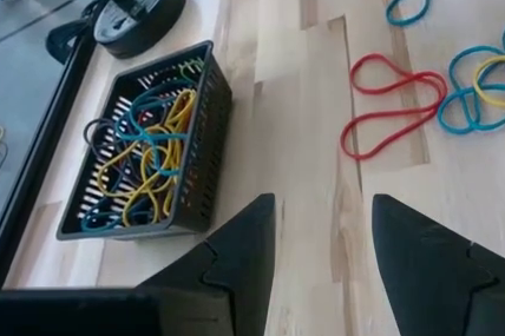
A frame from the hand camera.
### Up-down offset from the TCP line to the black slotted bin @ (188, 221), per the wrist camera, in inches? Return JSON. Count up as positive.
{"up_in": -3.0}

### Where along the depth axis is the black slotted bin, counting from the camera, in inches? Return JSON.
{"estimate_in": 9.8}

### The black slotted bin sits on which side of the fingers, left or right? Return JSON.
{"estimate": "left"}

